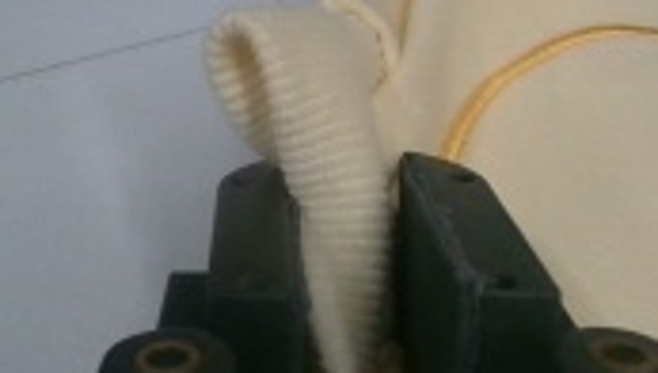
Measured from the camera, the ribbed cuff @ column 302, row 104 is 9.3 cm away.
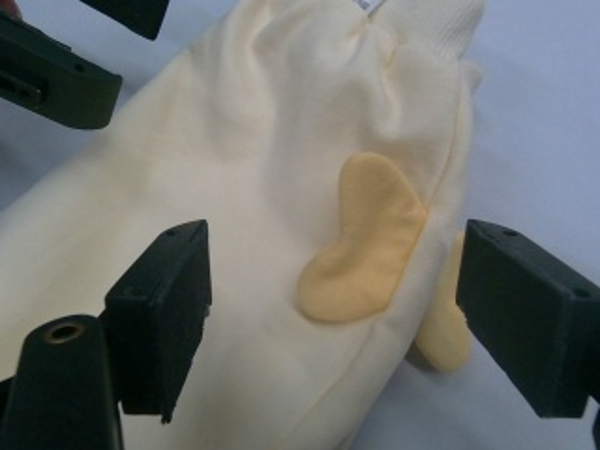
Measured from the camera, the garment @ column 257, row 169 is 15.6 cm away.
